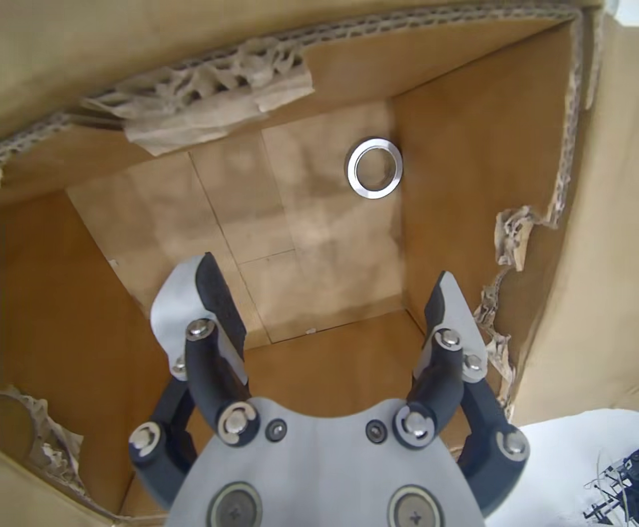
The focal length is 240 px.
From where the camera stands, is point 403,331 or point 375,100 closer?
point 375,100

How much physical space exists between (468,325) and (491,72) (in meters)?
0.106

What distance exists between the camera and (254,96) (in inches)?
2.76

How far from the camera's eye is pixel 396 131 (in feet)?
0.657

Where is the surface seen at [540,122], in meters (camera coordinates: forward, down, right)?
(0.079, -0.051, 0.077)

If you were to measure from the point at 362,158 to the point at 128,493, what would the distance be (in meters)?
0.338

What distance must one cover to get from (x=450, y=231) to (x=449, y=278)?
0.059m

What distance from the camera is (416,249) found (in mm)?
224

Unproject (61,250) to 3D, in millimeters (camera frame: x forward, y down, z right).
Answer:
(179, -11, -213)

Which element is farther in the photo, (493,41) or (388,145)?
(388,145)

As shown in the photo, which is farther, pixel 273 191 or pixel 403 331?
pixel 403 331

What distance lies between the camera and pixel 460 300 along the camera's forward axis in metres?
0.103

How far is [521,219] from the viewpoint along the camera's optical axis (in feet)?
0.318

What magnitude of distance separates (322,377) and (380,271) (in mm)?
126

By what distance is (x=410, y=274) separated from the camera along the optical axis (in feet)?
0.837

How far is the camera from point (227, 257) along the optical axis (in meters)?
0.235

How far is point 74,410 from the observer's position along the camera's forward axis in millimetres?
157
